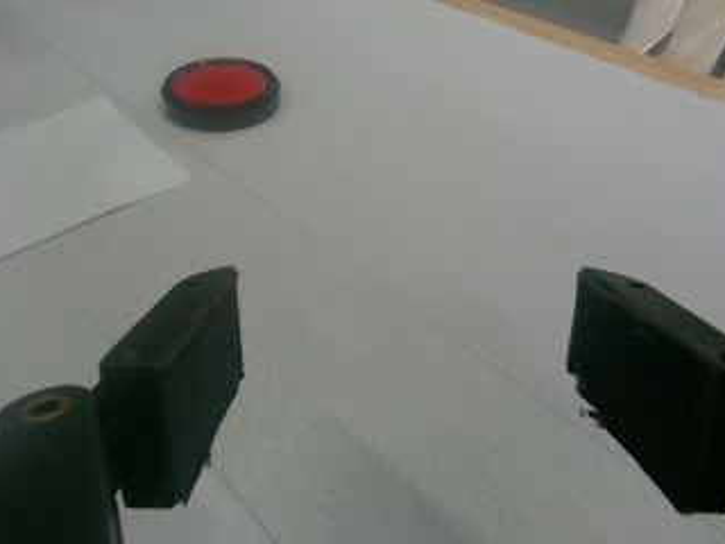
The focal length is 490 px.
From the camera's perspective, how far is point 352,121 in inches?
11.49

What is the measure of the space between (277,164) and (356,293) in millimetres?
97

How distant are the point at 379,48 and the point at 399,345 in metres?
0.27

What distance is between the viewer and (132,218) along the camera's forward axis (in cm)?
22.4

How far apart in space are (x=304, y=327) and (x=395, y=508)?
0.07 meters

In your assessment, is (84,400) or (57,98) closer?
(84,400)

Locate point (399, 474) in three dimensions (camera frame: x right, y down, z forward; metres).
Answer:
(0.011, 0.062, 0.150)

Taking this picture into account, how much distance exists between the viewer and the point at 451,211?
23.8cm

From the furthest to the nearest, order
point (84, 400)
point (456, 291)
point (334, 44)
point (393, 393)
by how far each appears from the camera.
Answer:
point (334, 44) → point (456, 291) → point (393, 393) → point (84, 400)

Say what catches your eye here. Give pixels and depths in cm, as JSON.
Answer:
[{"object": "disc", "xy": [220, 94], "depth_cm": 28.5}, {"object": "paper", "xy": [7, 182], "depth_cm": 23.7}]

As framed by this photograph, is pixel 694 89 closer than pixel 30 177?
No

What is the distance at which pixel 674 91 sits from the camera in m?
0.34

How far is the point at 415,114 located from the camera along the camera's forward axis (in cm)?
30.1

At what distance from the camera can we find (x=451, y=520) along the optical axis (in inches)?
5.56

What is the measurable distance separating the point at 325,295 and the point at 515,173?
132mm

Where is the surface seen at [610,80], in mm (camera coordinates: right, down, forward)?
(177, -136, 349)

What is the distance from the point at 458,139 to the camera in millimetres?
284

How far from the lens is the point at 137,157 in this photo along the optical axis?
257 mm
